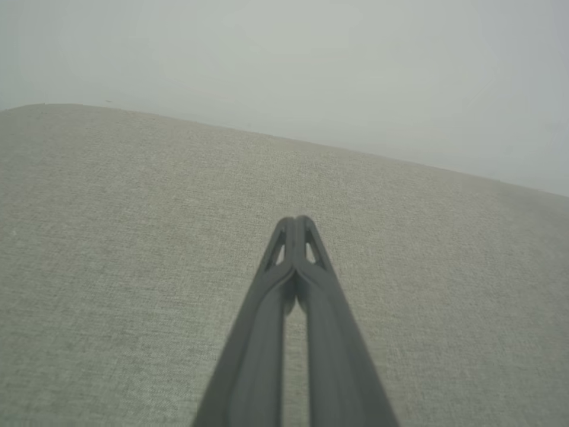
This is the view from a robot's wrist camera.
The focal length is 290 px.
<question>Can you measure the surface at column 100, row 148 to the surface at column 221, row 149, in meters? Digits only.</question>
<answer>0.128</answer>
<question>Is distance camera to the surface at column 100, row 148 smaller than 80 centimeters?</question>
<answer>yep</answer>
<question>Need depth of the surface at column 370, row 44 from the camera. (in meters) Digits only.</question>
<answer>0.485</answer>
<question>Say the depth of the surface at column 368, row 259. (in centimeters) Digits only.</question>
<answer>24.8</answer>
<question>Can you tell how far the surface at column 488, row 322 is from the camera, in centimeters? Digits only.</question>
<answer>21.5</answer>
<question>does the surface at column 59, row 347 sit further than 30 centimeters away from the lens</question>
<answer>nope</answer>
